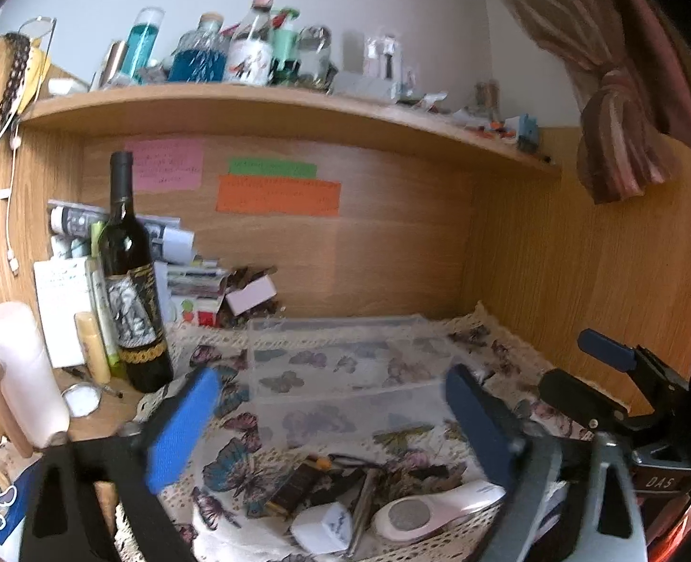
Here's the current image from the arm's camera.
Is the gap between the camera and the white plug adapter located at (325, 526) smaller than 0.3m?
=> Yes
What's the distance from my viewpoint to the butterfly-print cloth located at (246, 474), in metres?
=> 0.213m
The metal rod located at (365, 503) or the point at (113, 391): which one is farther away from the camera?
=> The point at (113, 391)
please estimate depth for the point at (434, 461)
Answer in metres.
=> 0.253m
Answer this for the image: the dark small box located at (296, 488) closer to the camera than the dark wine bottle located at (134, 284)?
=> Yes
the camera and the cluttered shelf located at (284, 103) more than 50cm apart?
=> No
